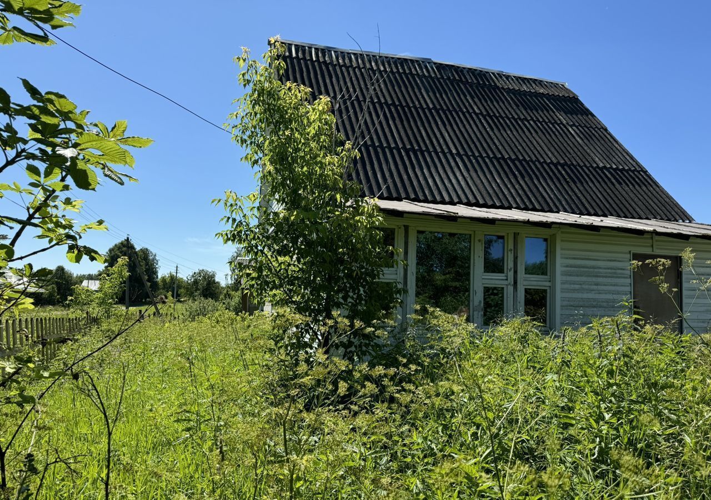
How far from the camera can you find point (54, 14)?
1.61 metres

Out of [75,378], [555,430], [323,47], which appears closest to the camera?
[75,378]

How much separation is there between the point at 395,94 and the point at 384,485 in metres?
11.0

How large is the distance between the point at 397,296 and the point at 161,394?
3720 millimetres

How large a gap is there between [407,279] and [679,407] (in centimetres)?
530

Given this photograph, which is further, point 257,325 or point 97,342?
point 97,342

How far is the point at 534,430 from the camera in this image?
3.44 meters

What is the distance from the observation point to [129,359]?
19.1 feet

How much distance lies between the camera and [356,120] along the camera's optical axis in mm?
10727

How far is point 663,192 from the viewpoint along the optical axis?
11.6m

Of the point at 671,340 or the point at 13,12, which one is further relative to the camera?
the point at 671,340

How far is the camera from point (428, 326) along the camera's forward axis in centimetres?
732

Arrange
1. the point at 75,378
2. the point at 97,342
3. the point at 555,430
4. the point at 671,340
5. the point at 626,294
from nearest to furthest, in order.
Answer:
the point at 75,378
the point at 555,430
the point at 671,340
the point at 97,342
the point at 626,294

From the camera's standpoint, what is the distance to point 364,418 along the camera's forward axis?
9.11 feet

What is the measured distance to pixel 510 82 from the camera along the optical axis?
14.2 m

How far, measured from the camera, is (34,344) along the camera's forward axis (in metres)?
5.15

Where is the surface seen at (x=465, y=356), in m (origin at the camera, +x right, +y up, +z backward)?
(1.01, -0.98, -4.61)

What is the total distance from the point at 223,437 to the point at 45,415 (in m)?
0.89

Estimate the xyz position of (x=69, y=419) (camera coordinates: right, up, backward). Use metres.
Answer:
(-2.47, -1.46, -4.34)

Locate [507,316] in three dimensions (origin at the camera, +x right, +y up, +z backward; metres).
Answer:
(2.68, -1.17, -8.86)

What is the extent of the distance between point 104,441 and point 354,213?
327 centimetres

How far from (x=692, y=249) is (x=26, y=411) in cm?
1119
